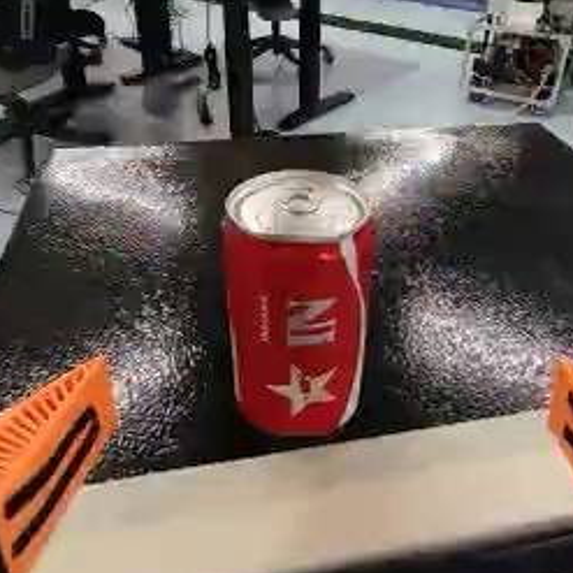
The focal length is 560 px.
<question>need width of the red cylindrical metal can</question>
<answer>About 56 mm across.</answer>
<question>Please, the length of the red cylindrical metal can?</question>
<answer>Approximately 115 mm.</answer>
<question>In this picture, how far from the camera is the pale flat strip?</question>
<answer>Roughly 213 mm from the viewpoint.</answer>
